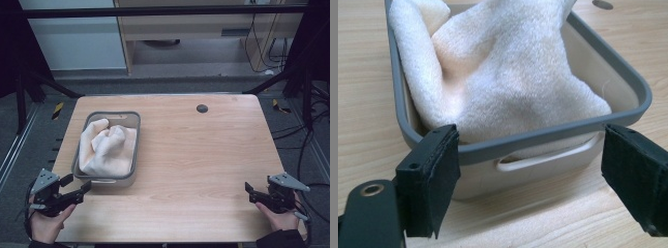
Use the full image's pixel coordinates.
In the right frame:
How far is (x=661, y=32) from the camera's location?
47.3 cm

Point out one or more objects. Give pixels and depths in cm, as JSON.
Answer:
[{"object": "grey tray", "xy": [624, 78], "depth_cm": 21.0}, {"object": "crumpled white towel", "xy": [505, 66], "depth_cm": 15.1}]

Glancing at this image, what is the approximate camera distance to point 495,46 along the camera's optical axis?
0.17m

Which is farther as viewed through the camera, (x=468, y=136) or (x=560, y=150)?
(x=560, y=150)

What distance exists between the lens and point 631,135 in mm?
89

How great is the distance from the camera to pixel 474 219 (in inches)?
7.58

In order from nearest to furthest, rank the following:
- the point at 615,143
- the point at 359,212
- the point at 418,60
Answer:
the point at 359,212
the point at 615,143
the point at 418,60

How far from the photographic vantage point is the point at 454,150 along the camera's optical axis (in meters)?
0.10

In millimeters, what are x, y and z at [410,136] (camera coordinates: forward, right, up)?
(132, -52, -7)

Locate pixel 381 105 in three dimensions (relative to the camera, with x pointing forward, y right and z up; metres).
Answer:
(0.260, -0.134, 0.020)

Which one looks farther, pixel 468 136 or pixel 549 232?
pixel 549 232

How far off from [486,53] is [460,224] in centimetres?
13.8

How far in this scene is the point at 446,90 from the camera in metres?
0.18

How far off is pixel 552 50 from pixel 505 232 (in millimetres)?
143

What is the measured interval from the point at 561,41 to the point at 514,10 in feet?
0.13

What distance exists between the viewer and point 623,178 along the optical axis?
0.287ft

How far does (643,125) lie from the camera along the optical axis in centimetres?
29.0

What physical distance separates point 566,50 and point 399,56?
183 mm
